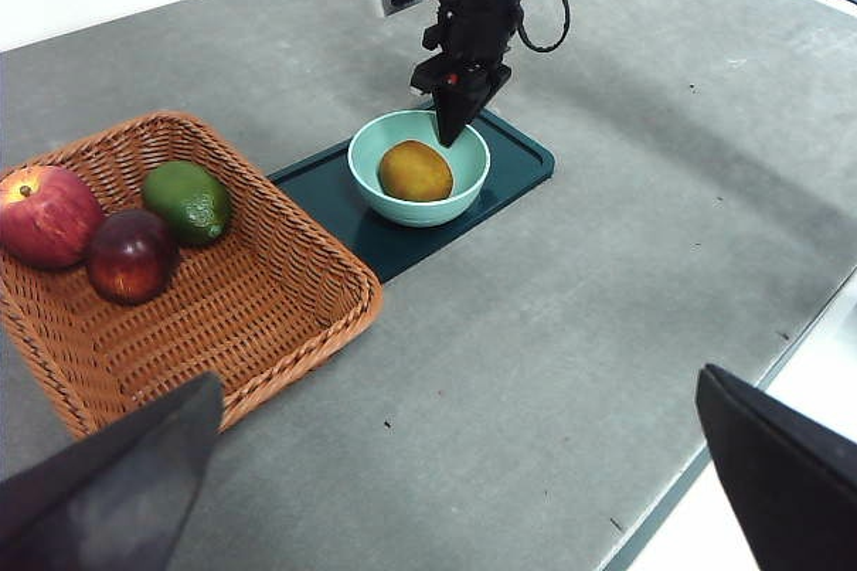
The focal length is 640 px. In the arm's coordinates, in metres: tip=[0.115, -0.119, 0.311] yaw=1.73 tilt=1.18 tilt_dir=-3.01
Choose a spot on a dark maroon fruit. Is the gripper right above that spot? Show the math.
Dark maroon fruit: pixel (131, 254)
Where the gripper would land: below the picture
Offset right in the picture ~ -0.219 m
Offset up in the picture ~ 0.247 m
Picture right, in the arm's axes = (cos(yaw), sin(yaw)) = (cos(1.73), sin(1.73)) = (-0.159, 0.987)
Picture up, in the arm's axes = (-sin(yaw), cos(yaw)) = (-0.987, -0.159)
Move = offset right * picture right + offset up * picture up = -0.219 * (-0.159, 0.987) + 0.247 * (-0.987, -0.159) = (-0.209, -0.255) m
Goal = tip + move = (0.115, -0.119) + (-0.209, -0.255) = (-0.094, -0.374) m
Distance to move = sqrt((-0.209)**2 + (-0.255)**2) = 0.330 m
Lined up (within 0.02 m)? 0.330 >= 0.02, so no
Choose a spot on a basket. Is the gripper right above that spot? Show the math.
Basket: pixel (269, 295)
Where the gripper would land: below the picture
Offset right in the picture ~ -0.136 m
Offset up in the picture ~ 0.261 m
Picture right, in the arm's axes = (cos(yaw), sin(yaw)) = (cos(1.73), sin(1.73)) = (-0.159, 0.987)
Picture up, in the arm's axes = (-sin(yaw), cos(yaw)) = (-0.987, -0.159)
Move = offset right * picture right + offset up * picture up = -0.136 * (-0.159, 0.987) + 0.261 * (-0.987, -0.159) = (-0.236, -0.176) m
Goal = tip + move = (0.115, -0.119) + (-0.236, -0.176) = (-0.121, -0.295) m
Distance to move = sqrt((-0.236)**2 + (-0.176)**2) = 0.294 m
Lined up (within 0.02 m)? 0.294 >= 0.02, so no
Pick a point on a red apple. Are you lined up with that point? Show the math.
Red apple: pixel (48, 214)
Where the gripper would land: below the picture
Offset right in the picture ~ -0.280 m
Offset up in the picture ~ 0.271 m
Picture right, in the arm's axes = (cos(yaw), sin(yaw)) = (cos(1.73), sin(1.73)) = (-0.159, 0.987)
Picture up, in the arm's axes = (-sin(yaw), cos(yaw)) = (-0.987, -0.159)
Move = offset right * picture right + offset up * picture up = -0.280 * (-0.159, 0.987) + 0.271 * (-0.987, -0.159) = (-0.223, -0.319) m
Goal = tip + move = (0.115, -0.119) + (-0.223, -0.319) = (-0.108, -0.438) m
Distance to move = sqrt((-0.223)**2 + (-0.319)**2) = 0.389 m
Lined up (within 0.02 m)? 0.389 >= 0.02, so no
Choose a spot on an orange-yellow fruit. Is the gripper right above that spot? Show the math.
Orange-yellow fruit: pixel (417, 172)
Where the gripper would land: below the picture
Offset right in the picture ~ -0.028 m
Offset up in the picture ~ 0.367 m
Picture right, in the arm's axes = (cos(yaw), sin(yaw)) = (cos(1.73), sin(1.73)) = (-0.159, 0.987)
Picture up, in the arm's axes = (-sin(yaw), cos(yaw)) = (-0.987, -0.159)
Move = offset right * picture right + offset up * picture up = -0.028 * (-0.159, 0.987) + 0.367 * (-0.987, -0.159) = (-0.358, -0.086) m
Goal = tip + move = (0.115, -0.119) + (-0.358, -0.086) = (-0.243, -0.205) m
Distance to move = sqrt((-0.358)**2 + (-0.086)**2) = 0.368 m
Lined up (within 0.02 m)? 0.368 >= 0.02, so no
